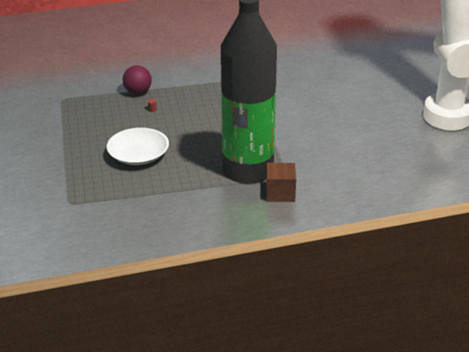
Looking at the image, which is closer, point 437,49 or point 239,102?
point 239,102

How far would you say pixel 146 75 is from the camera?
1609mm

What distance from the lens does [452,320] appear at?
4.106 ft

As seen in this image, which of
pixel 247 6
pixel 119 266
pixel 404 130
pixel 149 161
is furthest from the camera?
pixel 404 130

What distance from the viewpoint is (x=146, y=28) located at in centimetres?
187.5

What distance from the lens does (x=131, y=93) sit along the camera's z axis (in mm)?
1628

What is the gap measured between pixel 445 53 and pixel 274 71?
13.58 inches

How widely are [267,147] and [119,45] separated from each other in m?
0.580

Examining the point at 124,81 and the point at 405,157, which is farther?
the point at 124,81

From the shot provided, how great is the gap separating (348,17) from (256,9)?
711mm

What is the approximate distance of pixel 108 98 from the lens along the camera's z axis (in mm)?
1627

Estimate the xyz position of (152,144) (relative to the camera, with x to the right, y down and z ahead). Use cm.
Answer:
(-14.6, -5.5, 148.7)

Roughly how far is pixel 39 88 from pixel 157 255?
56.9 centimetres

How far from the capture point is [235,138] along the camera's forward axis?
53.28 inches

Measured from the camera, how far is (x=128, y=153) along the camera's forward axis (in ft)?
4.814

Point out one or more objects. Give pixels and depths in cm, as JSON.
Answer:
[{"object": "bottle", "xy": [248, 96], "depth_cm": 130.1}, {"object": "ball", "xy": [137, 80], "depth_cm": 160.1}]

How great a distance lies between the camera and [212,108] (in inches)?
62.78

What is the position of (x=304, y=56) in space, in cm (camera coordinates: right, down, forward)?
(14.8, -25.3, 176.7)
